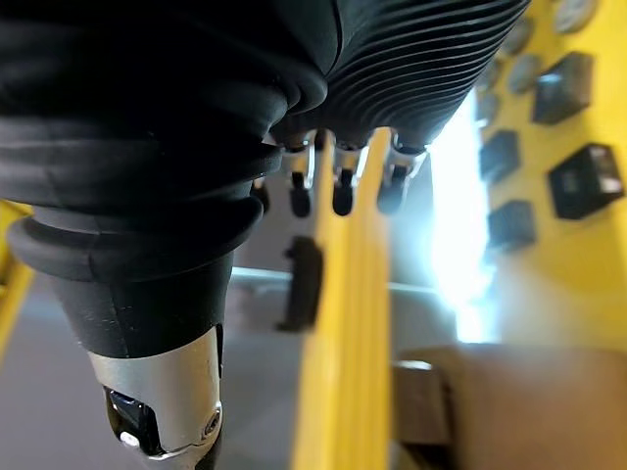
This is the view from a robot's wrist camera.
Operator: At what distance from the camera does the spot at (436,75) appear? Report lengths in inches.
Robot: The spot at (436,75) sits about 3.1in away.
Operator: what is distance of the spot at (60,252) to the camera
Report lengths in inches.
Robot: It's 2.3in away.
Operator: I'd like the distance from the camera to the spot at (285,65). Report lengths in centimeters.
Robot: Estimated at 5.2cm.
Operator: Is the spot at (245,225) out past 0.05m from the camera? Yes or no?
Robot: Yes
